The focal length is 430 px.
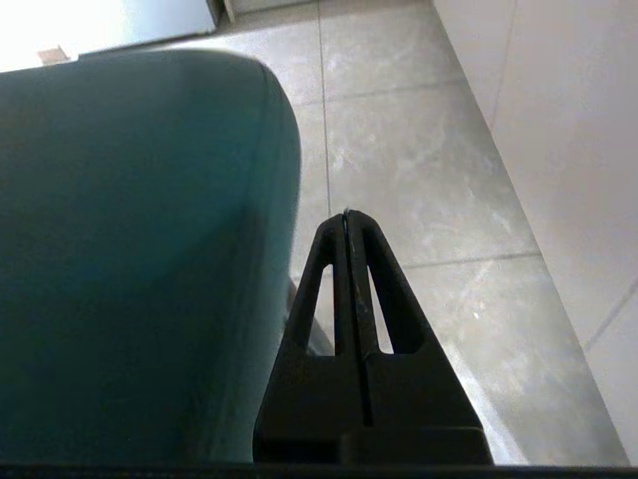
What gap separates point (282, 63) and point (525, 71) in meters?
0.888

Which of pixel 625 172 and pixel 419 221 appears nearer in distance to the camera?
pixel 625 172

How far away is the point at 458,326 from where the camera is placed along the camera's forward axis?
0.755 metres

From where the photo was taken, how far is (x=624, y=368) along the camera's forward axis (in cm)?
49.8

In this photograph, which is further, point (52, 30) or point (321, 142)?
point (52, 30)

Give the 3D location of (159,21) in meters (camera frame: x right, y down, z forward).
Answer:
(-0.591, -0.806, 1.562)

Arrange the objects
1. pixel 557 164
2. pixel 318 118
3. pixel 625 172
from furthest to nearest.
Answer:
pixel 318 118, pixel 557 164, pixel 625 172

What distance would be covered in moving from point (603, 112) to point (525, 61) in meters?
0.241

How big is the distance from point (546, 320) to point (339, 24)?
3.939 feet

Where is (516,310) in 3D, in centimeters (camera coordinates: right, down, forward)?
(34.7, 12.5, 75.6)

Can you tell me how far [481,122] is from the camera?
1.074 m

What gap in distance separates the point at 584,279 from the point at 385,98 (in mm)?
786

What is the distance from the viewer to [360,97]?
47.73 inches

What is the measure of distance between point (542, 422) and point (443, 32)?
1.169 meters

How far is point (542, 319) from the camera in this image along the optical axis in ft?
2.417

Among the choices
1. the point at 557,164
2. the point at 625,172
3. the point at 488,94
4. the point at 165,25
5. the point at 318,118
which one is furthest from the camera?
the point at 165,25

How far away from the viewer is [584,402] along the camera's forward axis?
0.644 metres

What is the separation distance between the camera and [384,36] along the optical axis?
4.546ft

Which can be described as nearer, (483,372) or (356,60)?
(483,372)

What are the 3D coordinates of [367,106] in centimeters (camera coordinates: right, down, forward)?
(13.1, -36.6, 118.1)

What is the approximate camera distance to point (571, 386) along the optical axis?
66.1 cm

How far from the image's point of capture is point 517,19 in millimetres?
697

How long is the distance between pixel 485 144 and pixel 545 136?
0.389 meters
